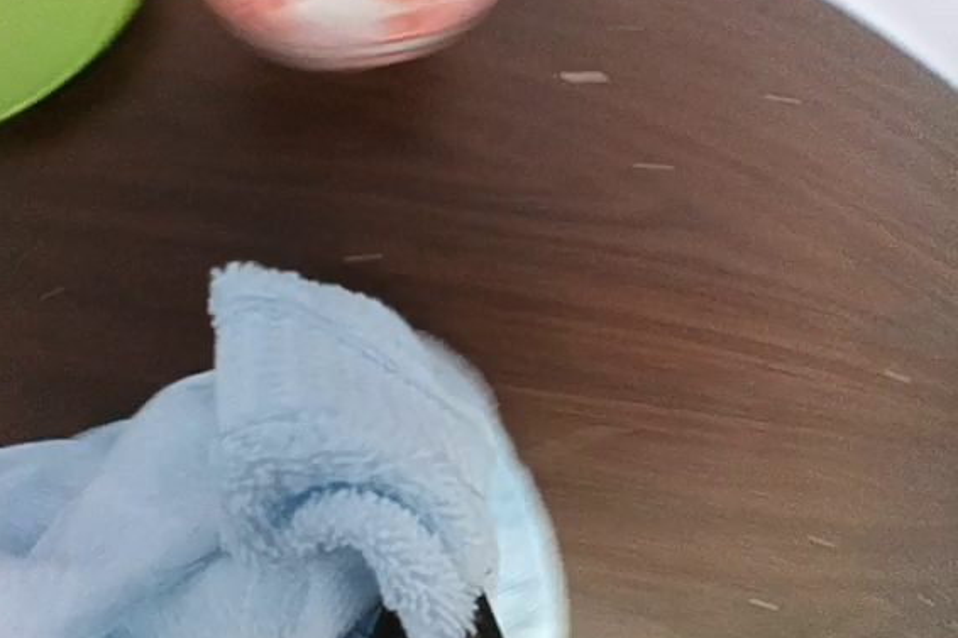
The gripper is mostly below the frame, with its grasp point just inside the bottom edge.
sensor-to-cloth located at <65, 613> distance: 13.6 centimeters
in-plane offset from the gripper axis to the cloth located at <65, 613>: left: 11.6 centimeters / down: 5.3 centimeters
